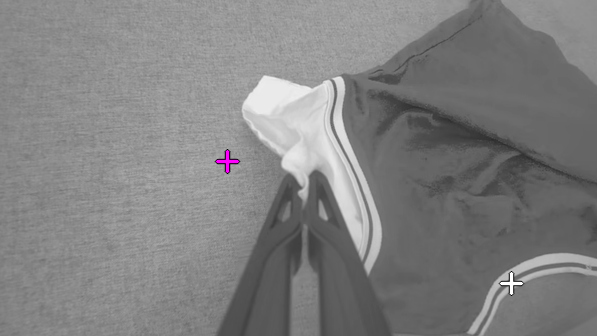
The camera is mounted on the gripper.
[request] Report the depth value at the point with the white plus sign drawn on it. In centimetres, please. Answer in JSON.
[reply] {"answer_cm": 20.7}
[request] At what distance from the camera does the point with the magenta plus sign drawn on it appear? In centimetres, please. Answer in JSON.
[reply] {"answer_cm": 19.4}
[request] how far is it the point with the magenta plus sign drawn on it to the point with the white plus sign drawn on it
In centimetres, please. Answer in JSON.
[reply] {"answer_cm": 21.5}
